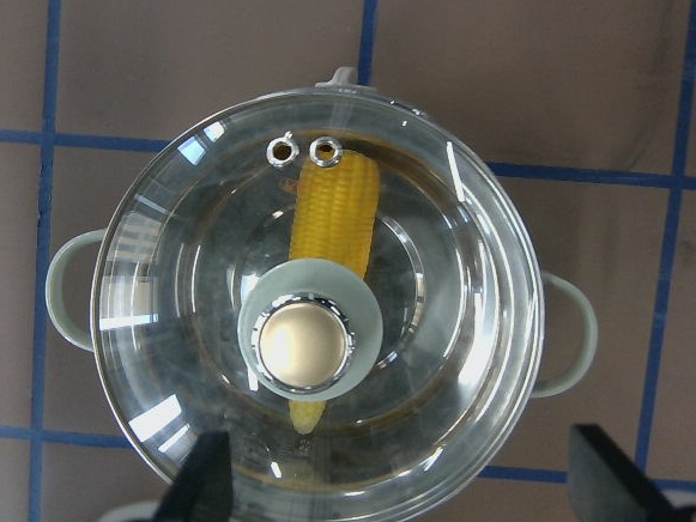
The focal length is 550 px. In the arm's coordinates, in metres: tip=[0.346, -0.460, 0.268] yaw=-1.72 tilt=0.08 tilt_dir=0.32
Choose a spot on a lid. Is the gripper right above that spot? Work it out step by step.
Lid: pixel (318, 271)
Going straight down, the gripper lands at: (384, 309)
Offset right in the picture ≈ -0.032 m
Offset up in the picture ≈ 0.040 m
Picture right, in the arm's axes = (cos(yaw), sin(yaw)) = (cos(-1.72), sin(-1.72)) = (-0.149, -0.989)
Picture up, in the arm's axes = (-sin(yaw), cos(yaw)) = (0.989, -0.149)
Move = offset right * picture right + offset up * picture up = -0.032 * (-0.149, -0.989) + 0.040 * (0.989, -0.149) = (0.044, 0.026) m
New position = tip + move = (0.346, -0.460) + (0.044, 0.026) = (0.390, -0.434) m
Distance to move = sqrt(0.044^2 + 0.026^2) = 0.051 m
Lined up (within 0.02 m)? 0.051 >= 0.02, so no
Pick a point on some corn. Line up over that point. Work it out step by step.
Corn: pixel (336, 205)
Going straight down, the gripper lands at: (384, 309)
Offset right in the picture ≈ -0.028 m
Offset up in the picture ≈ 0.073 m
Picture right, in the arm's axes = (cos(yaw), sin(yaw)) = (cos(-1.72), sin(-1.72)) = (-0.149, -0.989)
Picture up, in the arm's axes = (-sin(yaw), cos(yaw)) = (0.989, -0.149)
Move = offset right * picture right + offset up * picture up = -0.028 * (-0.149, -0.989) + 0.073 * (0.989, -0.149) = (0.076, 0.017) m
New position = tip + move = (0.346, -0.460) + (0.076, 0.017) = (0.422, -0.443) m
Distance to move = sqrt(0.076^2 + 0.017^2) = 0.078 m
Lined up already (within 0.02 m)? 0.078 >= 0.02, so no
